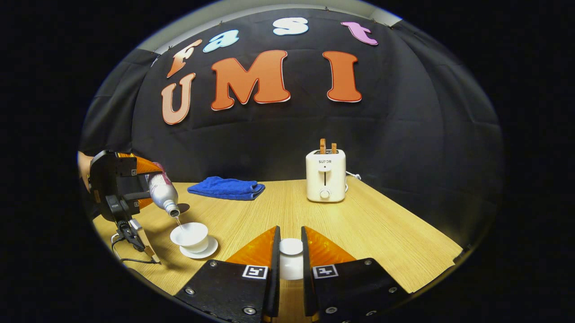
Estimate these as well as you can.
<question>How far does the camera sit from pixel (352, 194)?
A. 65 mm B. 234 mm C. 445 mm D. 123 mm</question>
<answer>C</answer>
<question>Does pixel (276, 189) fall at a range of less than 230 mm from the camera?
A. Yes B. No</question>
<answer>B</answer>
<question>Which is farther from the spot the photo was taken from, pixel (322, 130) or pixel (249, 207)?
A. pixel (322, 130) B. pixel (249, 207)</question>
<answer>A</answer>
<question>distance from pixel (349, 130) to pixel (322, 130)?
A. 607 mm B. 120 mm C. 206 mm D. 354 mm</question>
<answer>B</answer>
<question>Estimate the camera's range to pixel (190, 83).
A. 493 mm B. 915 mm</question>
<answer>A</answer>
<question>what is distance of pixel (349, 130) to the camera
A. 553 mm B. 912 mm</question>
<answer>A</answer>
<question>How far from the camera would you say pixel (324, 63) is?
A. 213 mm B. 913 mm C. 103 mm D. 441 mm</question>
<answer>D</answer>
